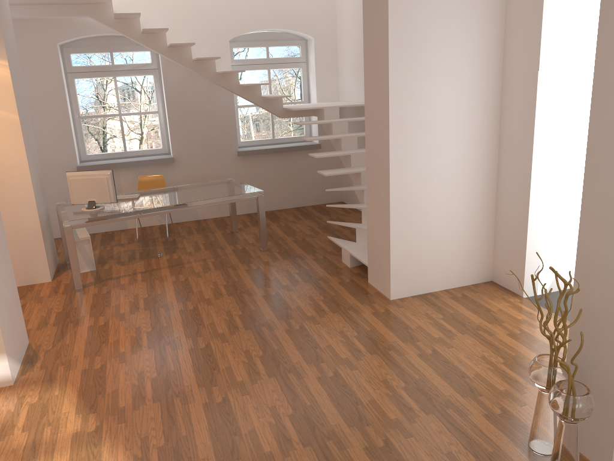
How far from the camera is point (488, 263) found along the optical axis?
5.23 metres

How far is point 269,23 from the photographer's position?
7.82m

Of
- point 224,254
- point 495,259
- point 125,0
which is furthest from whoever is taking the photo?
point 125,0

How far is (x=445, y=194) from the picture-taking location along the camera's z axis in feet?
16.0

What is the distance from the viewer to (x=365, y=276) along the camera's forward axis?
5583 mm

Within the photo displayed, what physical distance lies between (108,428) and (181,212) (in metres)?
5.06

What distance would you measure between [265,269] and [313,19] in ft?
13.8

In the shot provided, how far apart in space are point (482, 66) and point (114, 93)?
6.84 m

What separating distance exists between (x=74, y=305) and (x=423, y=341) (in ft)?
11.1

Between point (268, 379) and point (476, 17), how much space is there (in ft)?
11.2

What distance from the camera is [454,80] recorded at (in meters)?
4.61

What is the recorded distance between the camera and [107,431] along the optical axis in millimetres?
3297

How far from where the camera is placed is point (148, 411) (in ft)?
11.4

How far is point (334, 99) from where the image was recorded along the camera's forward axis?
8.43 metres

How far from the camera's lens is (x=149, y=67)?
776cm

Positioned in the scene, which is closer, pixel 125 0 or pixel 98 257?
pixel 98 257

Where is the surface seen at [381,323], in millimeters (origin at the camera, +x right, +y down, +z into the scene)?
(630, 788, 4526)

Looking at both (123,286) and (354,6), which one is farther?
(354,6)

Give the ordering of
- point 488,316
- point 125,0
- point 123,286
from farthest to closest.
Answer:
point 125,0 → point 123,286 → point 488,316

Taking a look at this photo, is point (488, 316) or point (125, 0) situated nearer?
point (488, 316)

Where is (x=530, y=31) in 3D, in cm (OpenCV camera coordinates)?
(183, -163, 435)

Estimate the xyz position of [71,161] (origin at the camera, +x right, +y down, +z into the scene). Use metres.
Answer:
(-3.29, -0.97, 7.44)

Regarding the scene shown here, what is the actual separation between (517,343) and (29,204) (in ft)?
16.3
